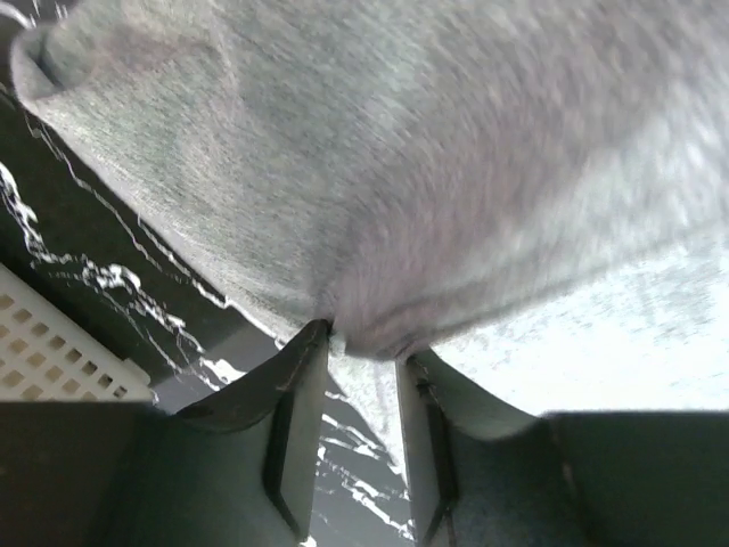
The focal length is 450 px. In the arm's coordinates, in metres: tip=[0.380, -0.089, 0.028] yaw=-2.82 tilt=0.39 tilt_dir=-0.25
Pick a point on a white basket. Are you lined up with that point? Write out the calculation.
White basket: at (51, 361)
Where the gripper would land: (365, 326)
Offset right in the picture ≈ -0.163 m
Offset up in the picture ≈ -0.065 m
Picture right, in the arm's axes = (cos(yaw), sin(yaw)) = (cos(-2.82), sin(-2.82)) = (-0.949, -0.316)
Picture up, in the arm's axes = (-sin(yaw), cos(yaw)) = (0.316, -0.949)
Move = offset right × picture right + offset up × picture up = -0.163 × (-0.949, -0.316) + (-0.065) × (0.316, -0.949) = (0.134, 0.113) m
Goal = tip + move = (0.380, -0.089) + (0.134, 0.113) = (0.514, 0.024) m
Length of the move = √(0.134² + 0.113²) = 0.175 m
Lined up (within 0.02 m)? 0.175 ≥ 0.02, so no
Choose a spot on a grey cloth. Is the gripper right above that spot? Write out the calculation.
Grey cloth: at (408, 171)
Where the gripper would land: (365, 326)
Offset right in the picture ≈ 0.008 m
Offset up in the picture ≈ 0.052 m
Picture right, in the arm's axes = (cos(yaw), sin(yaw)) = (cos(-2.82), sin(-2.82)) = (-0.949, -0.316)
Picture up, in the arm's axes = (-sin(yaw), cos(yaw)) = (0.316, -0.949)
Move = offset right × picture right + offset up × picture up = 0.008 × (-0.949, -0.316) + 0.052 × (0.316, -0.949) = (0.009, -0.052) m
Goal = tip + move = (0.380, -0.089) + (0.009, -0.052) = (0.389, -0.141) m
Length of the move = √(0.009² + (-0.052)²) = 0.053 m
Lined up (within 0.02 m)? 0.053 ≥ 0.02, so no
